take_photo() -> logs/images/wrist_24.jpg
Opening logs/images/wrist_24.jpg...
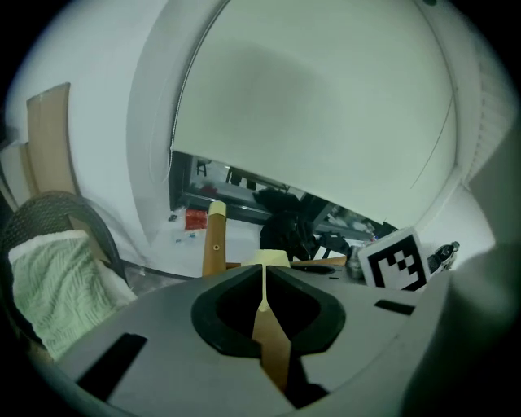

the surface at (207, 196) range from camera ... 76 cm
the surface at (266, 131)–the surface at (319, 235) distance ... 91 cm
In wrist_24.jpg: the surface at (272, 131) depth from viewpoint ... 41 cm
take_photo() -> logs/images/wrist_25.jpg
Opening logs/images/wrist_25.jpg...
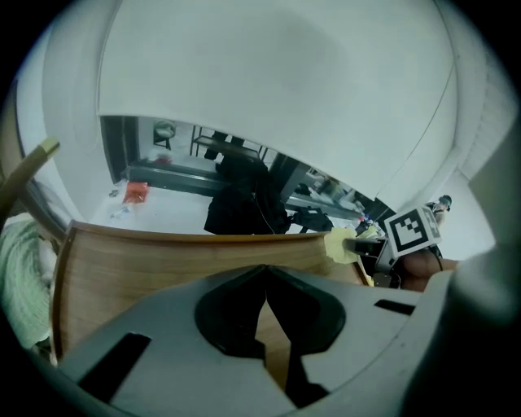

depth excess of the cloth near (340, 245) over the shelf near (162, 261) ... 13 cm
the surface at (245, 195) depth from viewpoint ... 54 cm
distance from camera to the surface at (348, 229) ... 27 cm
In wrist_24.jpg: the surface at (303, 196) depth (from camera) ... 97 cm
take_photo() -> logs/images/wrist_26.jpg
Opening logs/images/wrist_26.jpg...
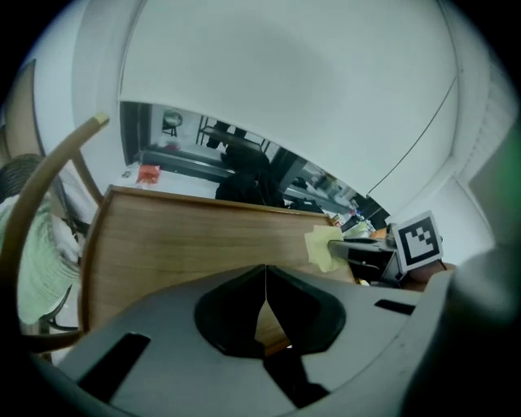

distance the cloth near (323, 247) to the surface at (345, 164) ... 65 cm
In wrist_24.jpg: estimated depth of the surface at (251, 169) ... 49 cm
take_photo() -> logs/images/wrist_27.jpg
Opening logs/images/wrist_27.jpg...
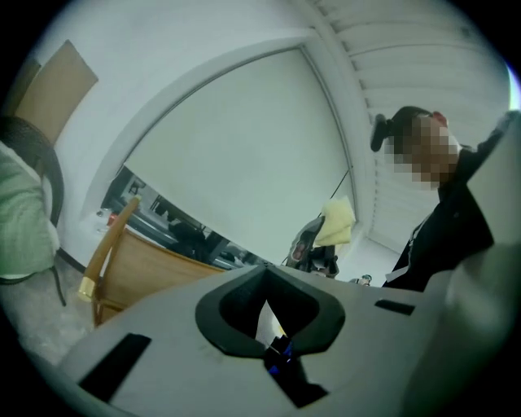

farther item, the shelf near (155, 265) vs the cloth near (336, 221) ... the shelf
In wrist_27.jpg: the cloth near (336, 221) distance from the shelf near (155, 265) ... 57 cm
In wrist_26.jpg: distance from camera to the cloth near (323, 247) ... 23 cm
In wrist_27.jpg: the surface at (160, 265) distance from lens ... 35 cm
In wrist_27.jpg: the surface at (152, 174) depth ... 56 cm
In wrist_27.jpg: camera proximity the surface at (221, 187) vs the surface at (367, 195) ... the surface at (221, 187)
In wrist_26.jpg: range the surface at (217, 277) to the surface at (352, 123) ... 76 cm
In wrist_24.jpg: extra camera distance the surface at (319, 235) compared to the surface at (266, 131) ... 57 cm
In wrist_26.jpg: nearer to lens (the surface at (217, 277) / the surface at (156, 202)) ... the surface at (217, 277)
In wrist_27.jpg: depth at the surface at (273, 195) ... 106 cm
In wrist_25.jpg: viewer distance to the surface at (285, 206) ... 83 cm
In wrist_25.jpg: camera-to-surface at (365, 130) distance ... 41 cm
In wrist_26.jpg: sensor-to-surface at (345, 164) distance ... 64 cm
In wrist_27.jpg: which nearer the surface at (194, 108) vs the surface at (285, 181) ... the surface at (194, 108)
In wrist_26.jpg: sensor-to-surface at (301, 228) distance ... 35 cm
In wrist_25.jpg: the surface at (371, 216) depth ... 142 cm
